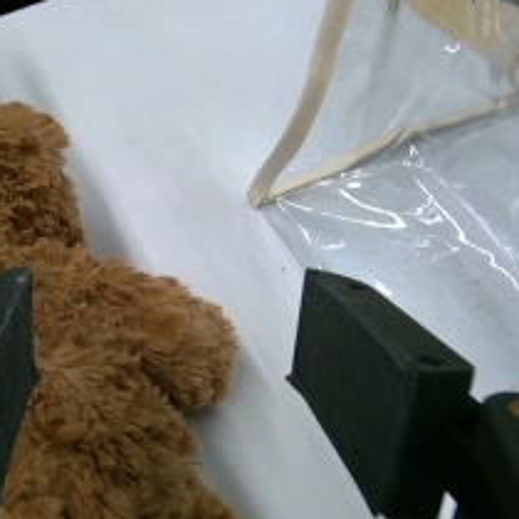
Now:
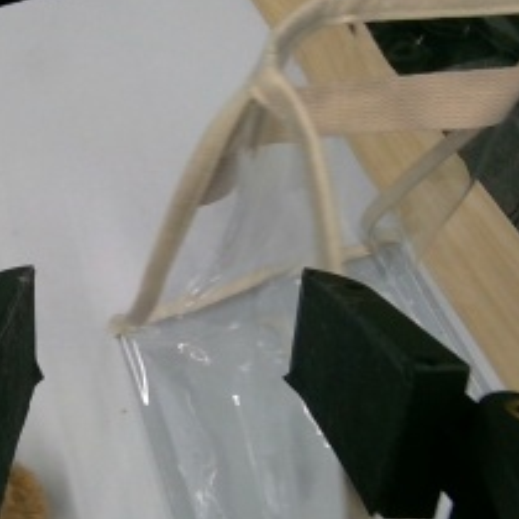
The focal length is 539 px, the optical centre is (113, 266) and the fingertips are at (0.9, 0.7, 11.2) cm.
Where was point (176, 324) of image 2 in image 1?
[313, 190]
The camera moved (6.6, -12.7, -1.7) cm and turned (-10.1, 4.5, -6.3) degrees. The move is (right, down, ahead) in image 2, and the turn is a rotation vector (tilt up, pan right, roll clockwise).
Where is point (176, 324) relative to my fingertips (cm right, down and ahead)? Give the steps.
Match in image 1: (313, 190)
Lens distortion: small
Corrected for the turn = (313, 190) rotated by (10.1, -4.5, 6.3) degrees = (285, 114)
Disparity in y = 114 − 324 = -210 px
Pixels from centre = 114 − 266 = -152 px
Depth = (focal length × move down − pixels from centre × move ahead) ÷ disparity = (539 × (-12.7) − (-152) × (-1.7)) ÷ (-210) = (-6845.3 − 258.4) ÷ (-210) = -7103.7 ÷ (-210) = 33.8 cm
Right of the camera = (x − centre x) × depth ÷ focal length = (176 − 113) × 33.8 ÷ 539 = 4.0 cm
Down from the camera = (y − centre y) × depth ÷ focal length = (324 − 266) × 33.8 ÷ 539 = 3.6 cm
Offset = (right, down, depth) − fingertips = (4.0, 3.6, 33.8) − (0.9, 0.7, 11.2) = (3.1, 2.9, 22.6) cm
Is that point where the fingertips would close? no
